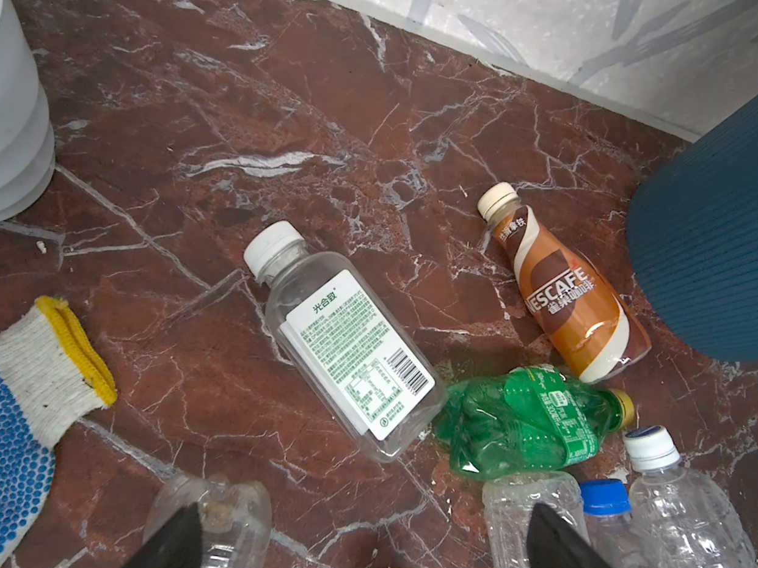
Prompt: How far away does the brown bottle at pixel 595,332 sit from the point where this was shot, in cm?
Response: Looks like 30 centimeters.

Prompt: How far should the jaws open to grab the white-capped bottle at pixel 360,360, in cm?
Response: Something like 7 centimeters.

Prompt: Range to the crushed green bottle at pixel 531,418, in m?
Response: I'd estimate 0.29 meters.

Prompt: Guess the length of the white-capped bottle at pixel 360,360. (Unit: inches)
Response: around 6 inches

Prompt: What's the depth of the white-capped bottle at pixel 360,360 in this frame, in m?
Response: The white-capped bottle at pixel 360,360 sits about 0.26 meters away.

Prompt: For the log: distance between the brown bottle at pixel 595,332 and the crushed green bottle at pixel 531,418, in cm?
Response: Approximately 8 centimeters.

